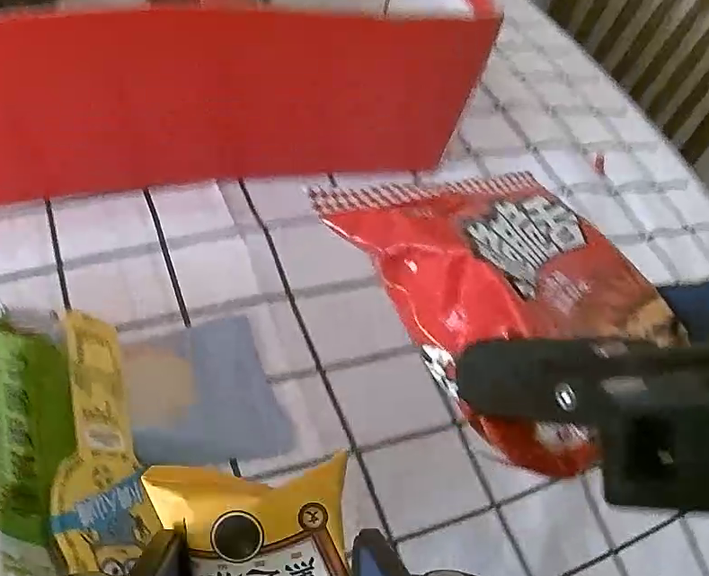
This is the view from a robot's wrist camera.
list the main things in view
red box, red snack bag, yellow and green packages, checked tablecloth, dark gripper parts
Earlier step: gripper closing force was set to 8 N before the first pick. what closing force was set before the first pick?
8 N
Can you tell if the box at x=177, y=101 is more than 50 cm away from the camera? Reply YES or NO.
NO
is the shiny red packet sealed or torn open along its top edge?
looks sealed
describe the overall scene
A table with a white and dark grid-patterned cover has several colorful packages on it and a red box at the back. A shiny red bag with a printed label is on the right, with a dark gripper part in front of it. Yellow and green packages are at the lower left.
